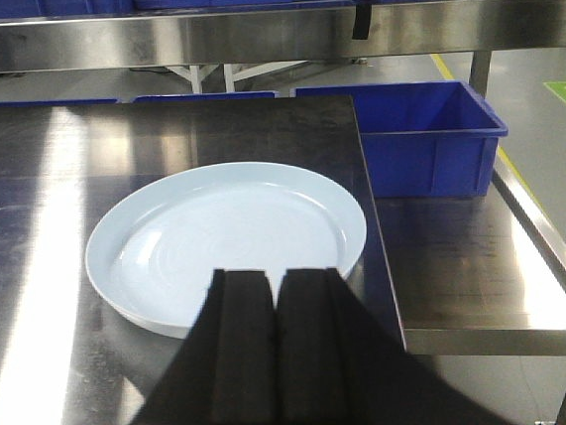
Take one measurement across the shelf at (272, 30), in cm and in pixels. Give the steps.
True size ≈ 5.6 cm
Opposite edges: (271, 11), (274, 60)
Apparent size = √((274 - 271)² + (60 - 11)²) = 49 px
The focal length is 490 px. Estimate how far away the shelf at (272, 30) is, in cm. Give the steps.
Distance from the camera = focal length × true size / apparent size = 490 × 5.6 / 49 = 56.0 cm
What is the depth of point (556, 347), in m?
0.705
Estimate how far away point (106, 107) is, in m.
0.607
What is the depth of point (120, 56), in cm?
59.9
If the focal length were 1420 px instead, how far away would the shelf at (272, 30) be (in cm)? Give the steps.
Distance from the camera = focal length × true size / apparent size = 1420 × 5.6 / 49 = 162.3 cm
